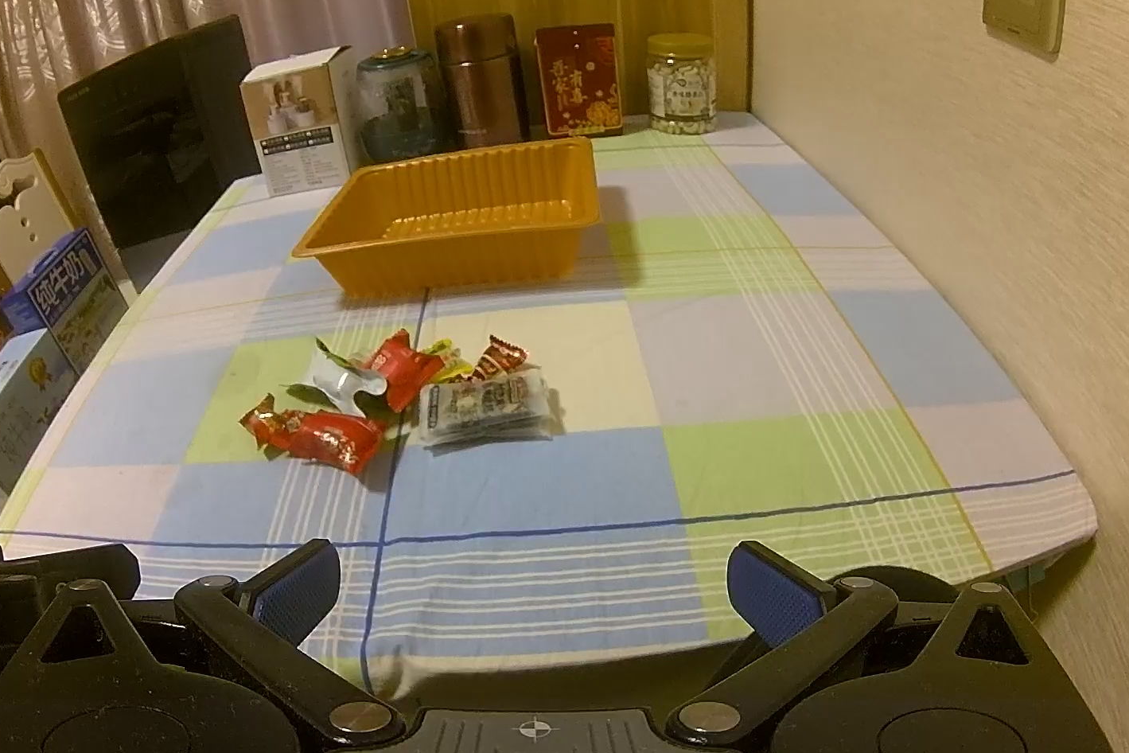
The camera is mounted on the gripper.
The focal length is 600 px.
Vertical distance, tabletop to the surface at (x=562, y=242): 39 mm
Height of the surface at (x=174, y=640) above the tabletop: 207 mm
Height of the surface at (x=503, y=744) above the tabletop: 216 mm
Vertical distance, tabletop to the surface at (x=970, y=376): 0 mm
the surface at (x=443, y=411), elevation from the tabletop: 19 mm
